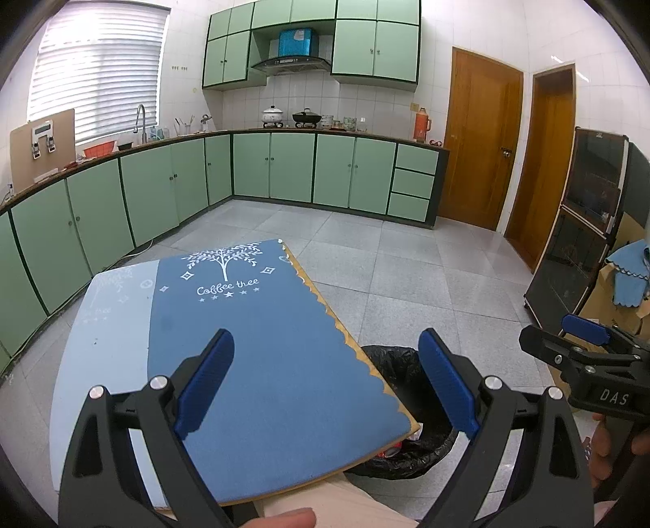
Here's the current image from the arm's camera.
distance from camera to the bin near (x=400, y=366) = 62 cm
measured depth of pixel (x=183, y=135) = 213 cm
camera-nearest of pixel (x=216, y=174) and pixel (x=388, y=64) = pixel (x=388, y=64)
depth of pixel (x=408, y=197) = 217 cm
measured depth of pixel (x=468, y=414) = 6 cm
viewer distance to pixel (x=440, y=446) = 40 cm
